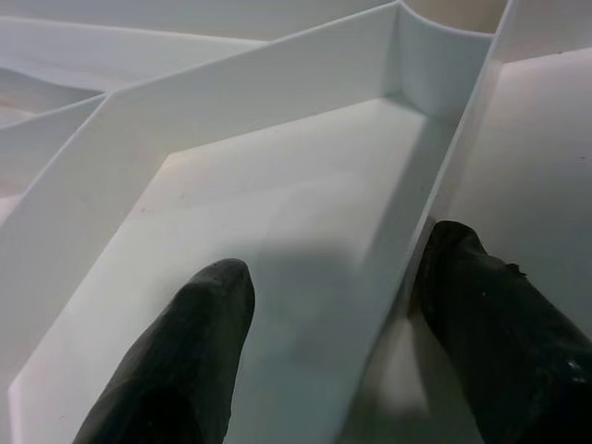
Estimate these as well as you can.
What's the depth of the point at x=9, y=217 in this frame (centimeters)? 15.3
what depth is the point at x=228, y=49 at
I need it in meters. 0.159
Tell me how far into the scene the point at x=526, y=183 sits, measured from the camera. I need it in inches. 4.4
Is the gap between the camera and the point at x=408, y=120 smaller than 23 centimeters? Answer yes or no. Yes
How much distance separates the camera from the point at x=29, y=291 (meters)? 0.159
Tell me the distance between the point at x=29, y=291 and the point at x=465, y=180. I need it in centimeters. 17.6
